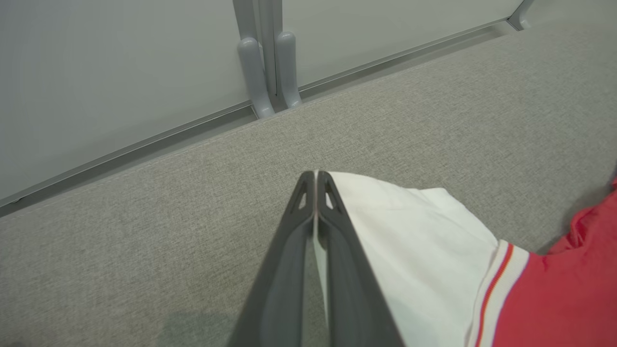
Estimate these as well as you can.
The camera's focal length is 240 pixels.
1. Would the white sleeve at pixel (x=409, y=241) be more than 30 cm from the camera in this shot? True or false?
False.
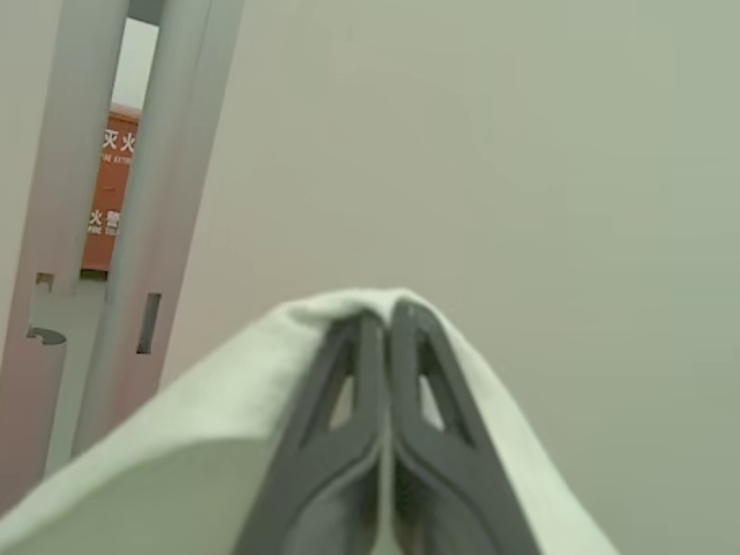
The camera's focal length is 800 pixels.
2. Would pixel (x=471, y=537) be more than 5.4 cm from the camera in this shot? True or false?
True.
